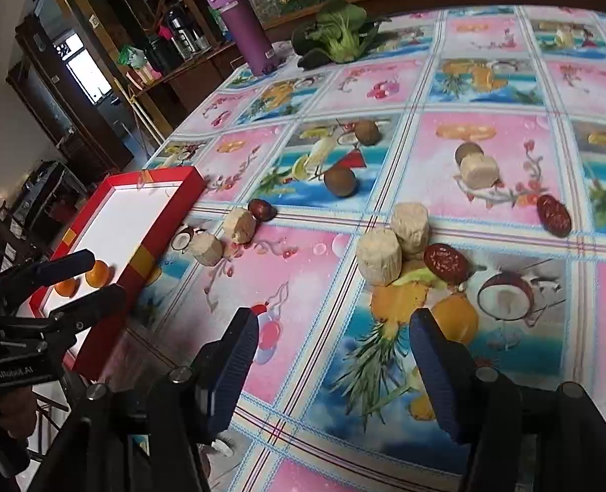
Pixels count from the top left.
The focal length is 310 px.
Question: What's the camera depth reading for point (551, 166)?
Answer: About 16.9cm.

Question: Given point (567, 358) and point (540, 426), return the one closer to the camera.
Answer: Point (540, 426).

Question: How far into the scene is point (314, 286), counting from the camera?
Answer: About 20.3cm.

